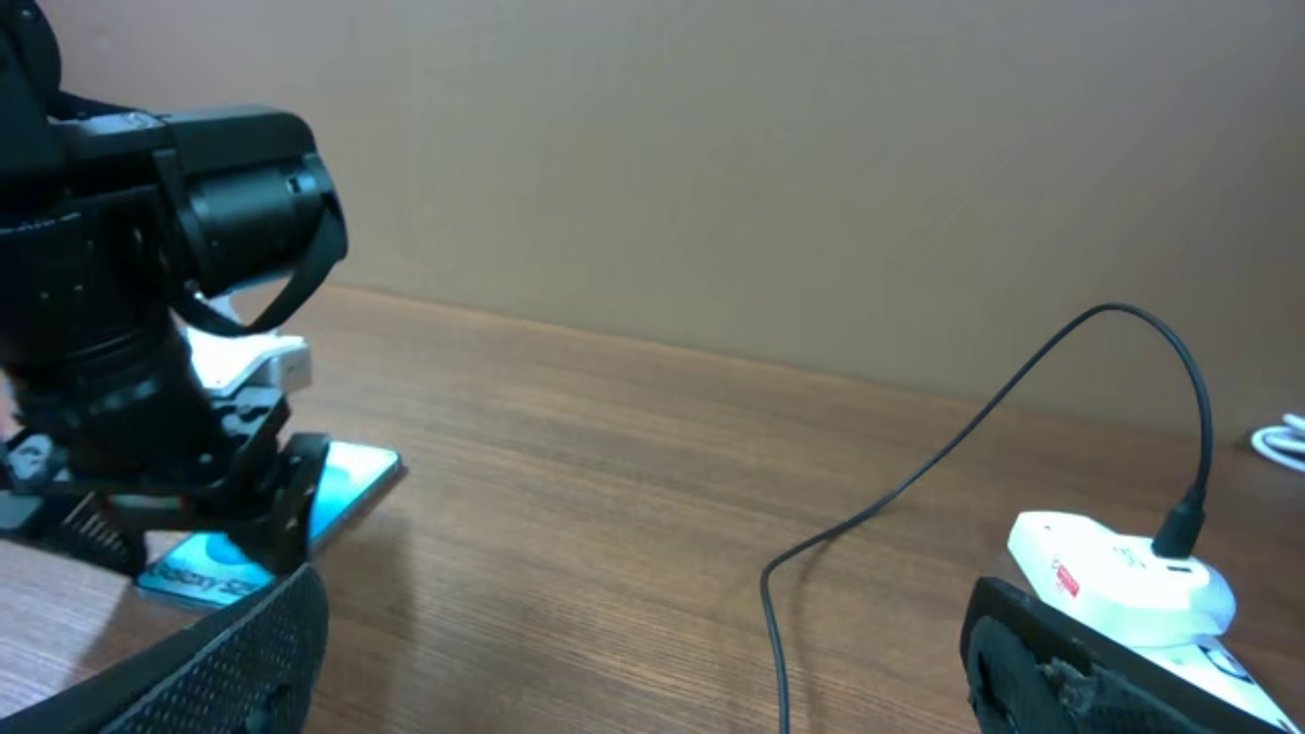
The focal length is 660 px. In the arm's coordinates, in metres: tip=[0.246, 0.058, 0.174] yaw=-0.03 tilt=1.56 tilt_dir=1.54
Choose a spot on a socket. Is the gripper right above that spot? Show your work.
Socket: pixel (1122, 580)
Spot straight below the gripper: below the picture
Gap right in the picture ≈ 0.226 m
Gap up in the picture ≈ 0.162 m
Picture right, in the arm's axes = (cos(yaw), sin(yaw)) = (cos(-0.03), sin(-0.03)) = (1.000, -0.030)
Picture up, in the arm's axes = (-sin(yaw), cos(yaw)) = (0.030, 1.000)
Move = gap right × picture right + gap up × picture up = 0.226 × (1.000, -0.030) + 0.162 × (0.030, 1.000) = (0.231, 0.155) m
New position = tip + move = (0.246, 0.058) + (0.231, 0.155) = (0.477, 0.213) m
Distance to move = √(0.231² + 0.155²) = 0.278 m
Lined up (within 0.02 m)? 0.278 ≥ 0.02, so no
